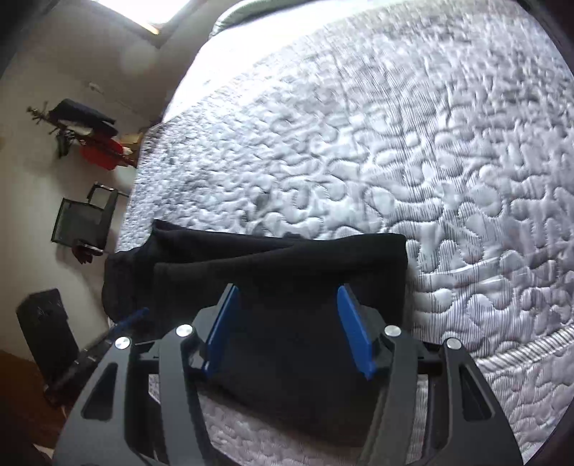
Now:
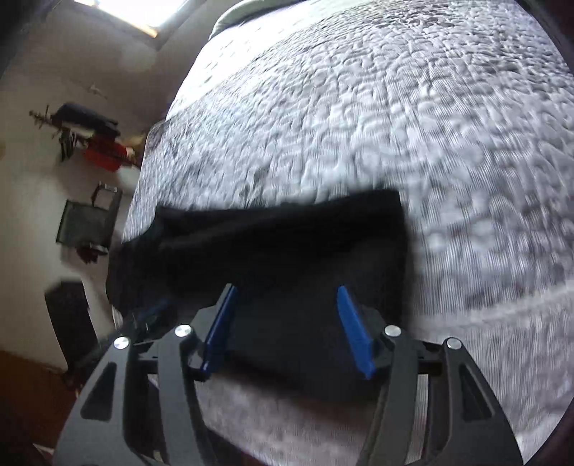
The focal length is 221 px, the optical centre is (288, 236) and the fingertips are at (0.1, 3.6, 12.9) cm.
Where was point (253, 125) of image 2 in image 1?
[255, 140]
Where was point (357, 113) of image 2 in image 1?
[369, 140]
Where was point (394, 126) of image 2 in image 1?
[408, 160]
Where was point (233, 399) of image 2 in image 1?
[233, 424]
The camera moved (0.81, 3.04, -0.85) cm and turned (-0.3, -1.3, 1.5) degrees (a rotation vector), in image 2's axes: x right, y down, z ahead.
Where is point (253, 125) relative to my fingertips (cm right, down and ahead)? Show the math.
In image 1: (255, 140)
Lens distortion: too large to triangulate
Estimated depth ≈ 28.7 cm
Right of the camera ≈ -5.1 cm
Down from the camera ≈ -16.0 cm
From the fingertips = (right, down, depth) − fingertips = (-5.1, -16.0, 28.7) − (0.1, 3.6, 12.9) = (-5.2, -19.6, 15.8) cm
Between the fingers? no
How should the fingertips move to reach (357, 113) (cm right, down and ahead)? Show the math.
In image 1: (369, 140)
Lens distortion: too large to triangulate
Estimated depth ≈ 18.4 cm
Right of the camera ≈ 6.7 cm
Down from the camera ≈ -12.0 cm
From the fingertips = (right, down, depth) − fingertips = (6.7, -12.0, 18.4) − (0.1, 3.6, 12.9) = (6.6, -15.6, 5.5) cm
Between the fingers? no
